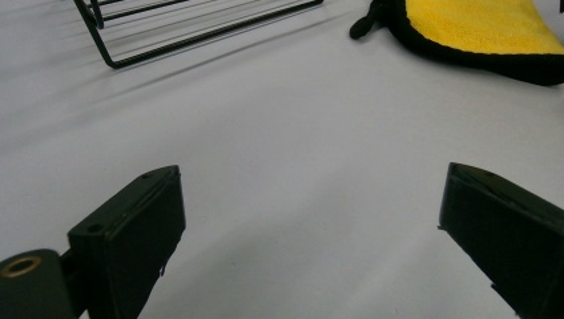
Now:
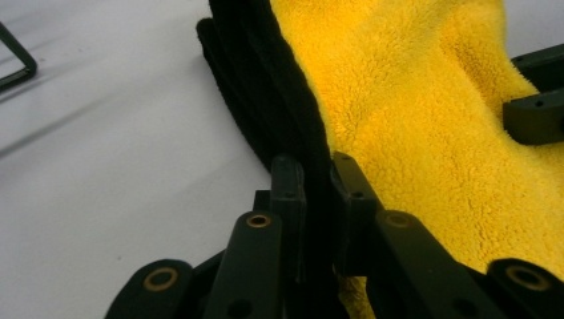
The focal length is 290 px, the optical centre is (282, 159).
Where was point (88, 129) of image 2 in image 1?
[347, 20]
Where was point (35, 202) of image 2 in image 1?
[338, 37]
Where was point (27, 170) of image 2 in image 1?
[331, 28]
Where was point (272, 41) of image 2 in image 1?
out of view
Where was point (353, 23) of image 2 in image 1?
out of view
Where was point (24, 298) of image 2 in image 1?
[348, 59]
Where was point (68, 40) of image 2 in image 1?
out of view
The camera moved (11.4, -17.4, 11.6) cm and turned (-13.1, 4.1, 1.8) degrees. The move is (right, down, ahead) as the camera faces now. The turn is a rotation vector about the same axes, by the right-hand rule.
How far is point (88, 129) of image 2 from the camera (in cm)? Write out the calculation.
Match in image 1: (347, 20)
Lens distortion: small
Corrected for the turn = (347, 20) rotated by (13.1, -4.1, -1.8) degrees = (328, -73)
Shift in x = 328 - 88 = 240 px
Pixels from centre = 328 - 282 = 46 px
Depth = (focal length * move right - pixels from centre * move ahead) / shift = (290 * 11.4 - 46 * 11.6) / 240 = (3306 - 533.6) / 240 = 2772.4 / 240 = 11.6 cm
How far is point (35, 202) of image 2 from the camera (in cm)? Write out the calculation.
Match in image 1: (338, 37)
Lens distortion: small
Corrected for the turn = (338, 37) rotated by (13.1, -4.1, -1.8) degrees = (317, -51)
Shift in x = 317 - 35 = 282 px
Pixels from centre = 317 - 282 = 35 px
Depth = (focal length * move right - pixels from centre * move ahead) / shift = (290 * 11.4 - 35 * 11.6) / 282 = (3306 - 406) / 282 = 2900 / 282 = 10.3 cm
